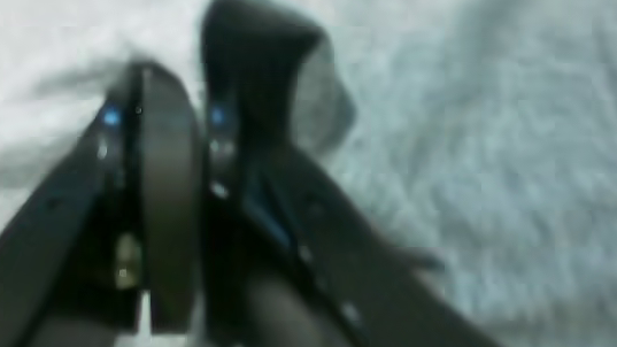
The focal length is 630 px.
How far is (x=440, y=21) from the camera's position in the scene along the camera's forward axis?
200 mm

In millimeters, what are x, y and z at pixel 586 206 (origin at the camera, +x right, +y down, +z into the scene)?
(73, 8, 180)

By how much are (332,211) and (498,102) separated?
0.410 feet

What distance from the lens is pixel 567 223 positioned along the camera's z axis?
17.7cm

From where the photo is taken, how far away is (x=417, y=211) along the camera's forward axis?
18.0cm

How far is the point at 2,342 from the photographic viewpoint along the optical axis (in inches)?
2.31

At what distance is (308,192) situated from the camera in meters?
0.087

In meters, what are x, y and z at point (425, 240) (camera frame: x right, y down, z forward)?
(0.031, 0.018, 0.178)

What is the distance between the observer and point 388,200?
0.183 metres

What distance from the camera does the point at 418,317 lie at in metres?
0.067

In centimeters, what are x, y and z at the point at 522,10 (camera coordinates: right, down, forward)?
(6.3, -4.9, 19.8)

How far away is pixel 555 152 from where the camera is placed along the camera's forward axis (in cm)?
18.8

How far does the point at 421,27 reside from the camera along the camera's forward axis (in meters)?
0.200
